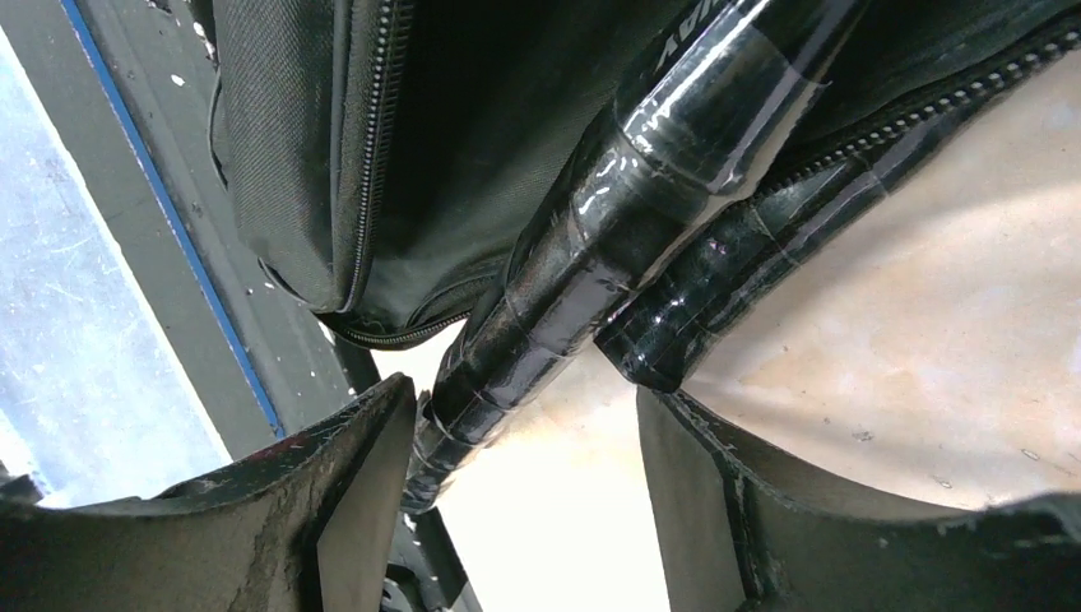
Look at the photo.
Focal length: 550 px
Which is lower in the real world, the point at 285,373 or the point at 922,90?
The point at 285,373
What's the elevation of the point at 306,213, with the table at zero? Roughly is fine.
~4 cm
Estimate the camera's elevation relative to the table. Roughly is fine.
~12 cm
